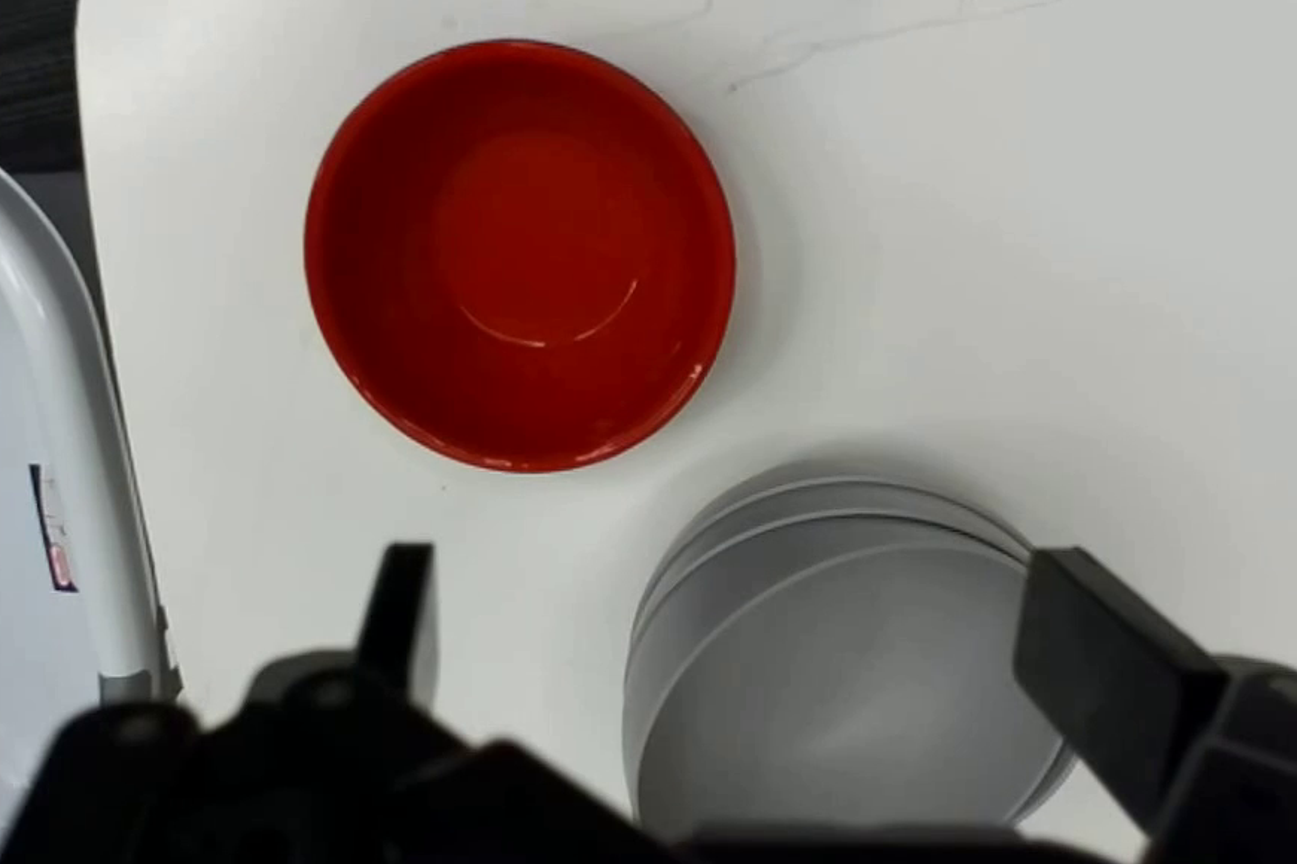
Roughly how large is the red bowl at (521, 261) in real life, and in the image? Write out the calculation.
True span ≈ 16.0 cm
Edge pixels: (518, 42), (518, 469)
Apparent span = 469 - 42 = 427 px
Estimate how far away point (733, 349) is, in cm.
45.9
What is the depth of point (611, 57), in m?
0.42
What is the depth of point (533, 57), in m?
0.38
